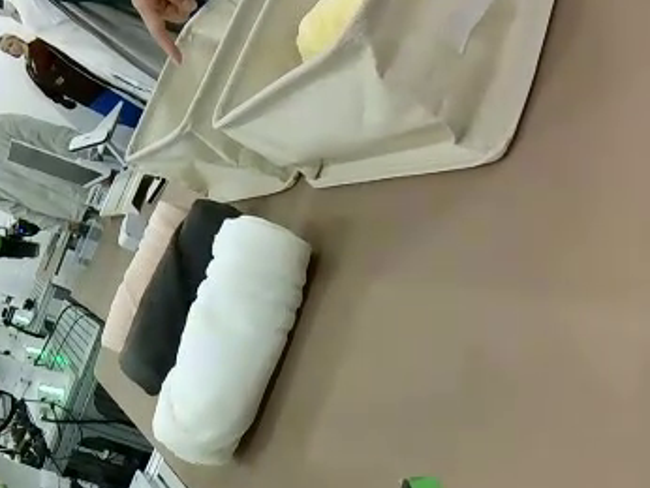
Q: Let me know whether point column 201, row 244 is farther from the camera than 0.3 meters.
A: yes
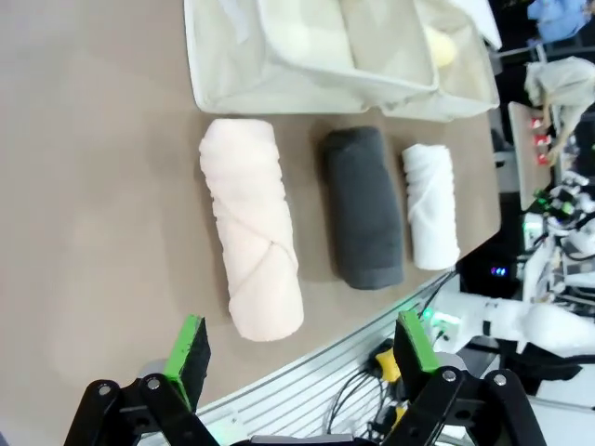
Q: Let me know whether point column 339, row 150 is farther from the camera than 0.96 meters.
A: no
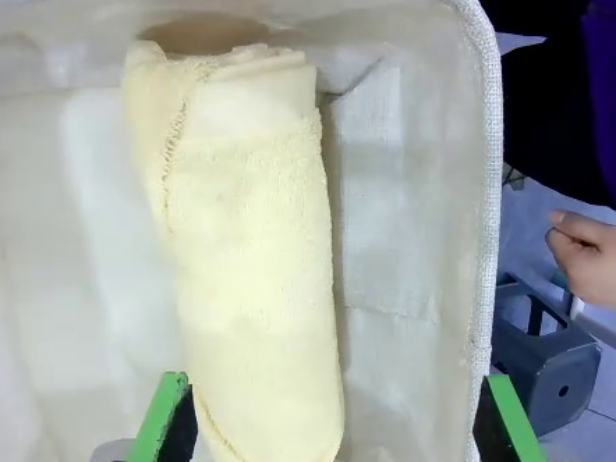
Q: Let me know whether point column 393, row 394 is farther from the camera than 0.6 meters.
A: no
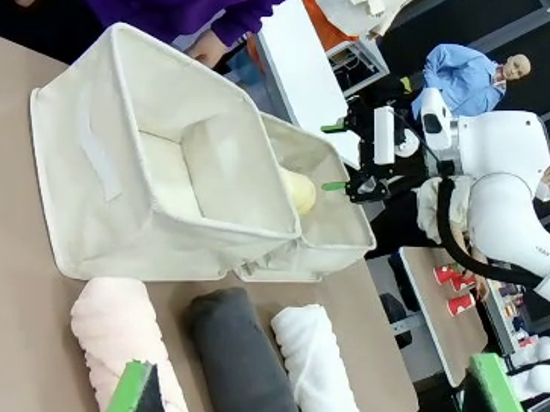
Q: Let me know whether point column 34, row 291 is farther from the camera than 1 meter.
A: no
